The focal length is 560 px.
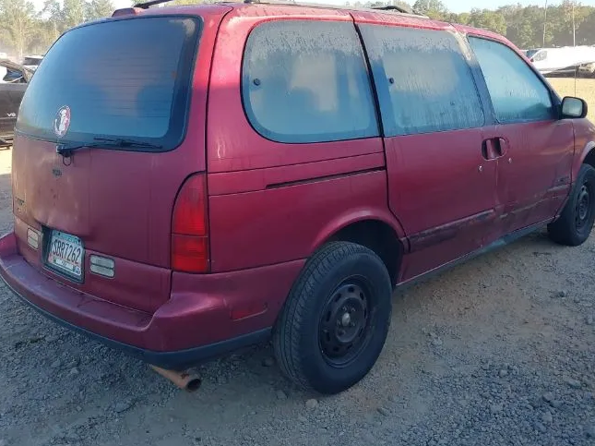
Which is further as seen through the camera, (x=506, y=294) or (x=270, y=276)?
(x=506, y=294)

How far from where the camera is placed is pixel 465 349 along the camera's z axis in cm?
327

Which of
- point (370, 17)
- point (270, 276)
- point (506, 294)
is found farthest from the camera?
point (506, 294)

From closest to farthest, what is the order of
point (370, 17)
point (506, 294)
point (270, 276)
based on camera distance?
point (270, 276)
point (370, 17)
point (506, 294)

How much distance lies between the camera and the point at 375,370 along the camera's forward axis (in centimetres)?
307

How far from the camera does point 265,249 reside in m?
2.37

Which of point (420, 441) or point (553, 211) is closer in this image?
point (420, 441)

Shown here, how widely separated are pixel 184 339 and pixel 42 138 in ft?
4.14

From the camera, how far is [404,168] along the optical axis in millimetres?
2903

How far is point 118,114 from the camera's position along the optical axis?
2.41m

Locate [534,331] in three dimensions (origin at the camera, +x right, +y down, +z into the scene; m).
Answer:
(1.46, 0.67, 3.45)

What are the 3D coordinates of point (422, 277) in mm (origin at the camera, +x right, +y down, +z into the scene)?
(750, 323, 3328)

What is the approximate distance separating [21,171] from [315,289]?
165 cm

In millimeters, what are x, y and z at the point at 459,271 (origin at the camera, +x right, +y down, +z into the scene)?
(1279, 383, 4379)

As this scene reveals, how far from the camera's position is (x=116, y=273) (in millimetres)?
2411

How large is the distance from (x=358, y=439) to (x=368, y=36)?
1.98m

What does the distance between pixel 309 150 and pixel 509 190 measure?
1.88 metres

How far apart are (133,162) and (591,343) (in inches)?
109

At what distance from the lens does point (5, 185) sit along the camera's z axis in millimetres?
7482

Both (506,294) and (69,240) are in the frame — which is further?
(506,294)

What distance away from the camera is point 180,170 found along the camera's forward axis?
2176 mm

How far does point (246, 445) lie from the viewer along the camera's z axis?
99.1 inches

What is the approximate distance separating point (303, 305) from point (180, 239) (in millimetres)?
648
